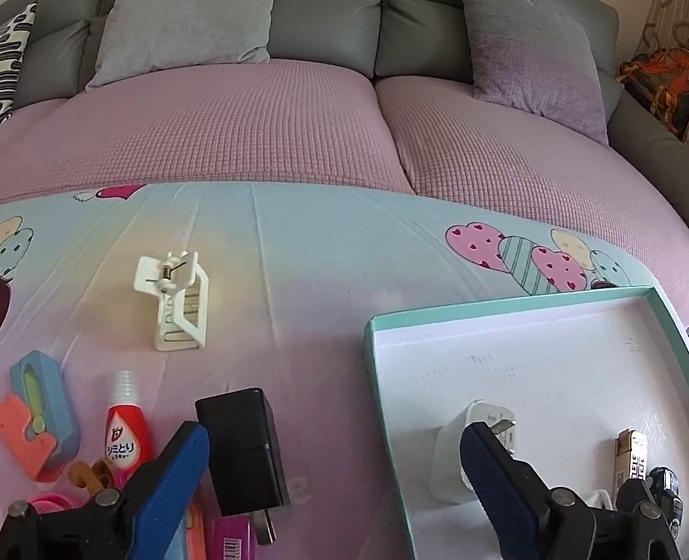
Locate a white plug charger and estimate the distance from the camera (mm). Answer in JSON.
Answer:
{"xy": [449, 461], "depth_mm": 131}

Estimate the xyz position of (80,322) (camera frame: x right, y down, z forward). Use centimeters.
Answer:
(-17.5, 2.1, 18.1)

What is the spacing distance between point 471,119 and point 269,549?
592mm

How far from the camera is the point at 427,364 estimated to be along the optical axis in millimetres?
193

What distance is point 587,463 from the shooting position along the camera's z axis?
15.6cm

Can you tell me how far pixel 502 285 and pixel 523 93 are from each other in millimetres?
595

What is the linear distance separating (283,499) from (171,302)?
0.115 meters

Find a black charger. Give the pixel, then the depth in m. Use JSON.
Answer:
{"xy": [244, 458], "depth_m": 0.119}

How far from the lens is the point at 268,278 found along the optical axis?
0.223 m

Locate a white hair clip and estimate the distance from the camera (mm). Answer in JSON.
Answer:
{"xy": [173, 302], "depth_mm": 167}

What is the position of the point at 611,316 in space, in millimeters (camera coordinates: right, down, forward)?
(232, 22, 235)

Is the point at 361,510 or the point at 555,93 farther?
the point at 555,93

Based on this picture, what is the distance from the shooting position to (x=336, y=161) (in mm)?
367

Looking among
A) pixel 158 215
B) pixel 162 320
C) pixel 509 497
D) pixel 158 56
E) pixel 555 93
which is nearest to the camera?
pixel 509 497

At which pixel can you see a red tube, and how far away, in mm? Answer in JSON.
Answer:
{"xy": [128, 435], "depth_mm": 131}

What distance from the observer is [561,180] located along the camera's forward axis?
1.343 ft

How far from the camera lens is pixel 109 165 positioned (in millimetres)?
324

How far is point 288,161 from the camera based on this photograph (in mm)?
352

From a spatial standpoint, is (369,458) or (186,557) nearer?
(186,557)

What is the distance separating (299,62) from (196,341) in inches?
27.08

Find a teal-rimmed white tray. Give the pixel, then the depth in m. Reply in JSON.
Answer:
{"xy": [509, 308], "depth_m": 0.201}

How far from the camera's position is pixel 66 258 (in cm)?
21.3
